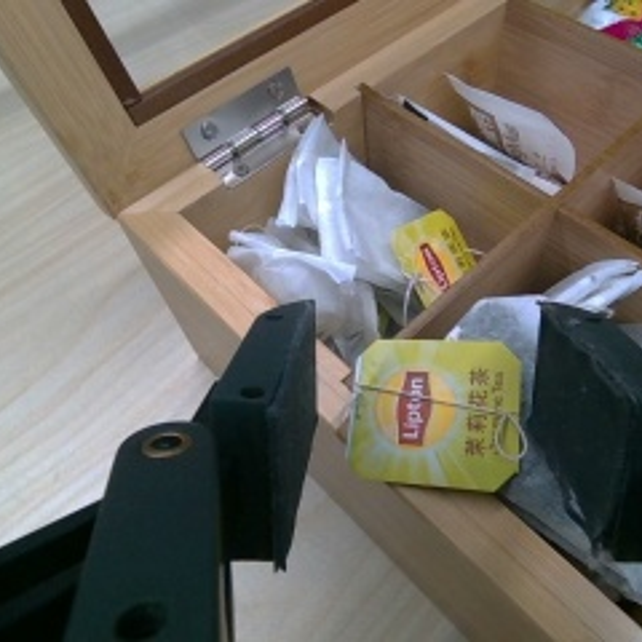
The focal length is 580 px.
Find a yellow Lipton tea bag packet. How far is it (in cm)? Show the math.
Pixel: (437, 434)
Endpoints: (355, 411), (518, 418)
Size in the image = √((518 - 355)² + (418 - 411)²) = 163 px
Real size ≈ 3.2 cm
Depth = focal length × real size / size in the image = 580 × 3.2 / 163 = 11.4 cm
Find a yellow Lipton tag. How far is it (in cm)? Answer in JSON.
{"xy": [429, 244], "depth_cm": 15.8}
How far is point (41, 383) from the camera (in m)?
0.21
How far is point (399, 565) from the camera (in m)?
0.17
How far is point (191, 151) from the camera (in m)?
0.16
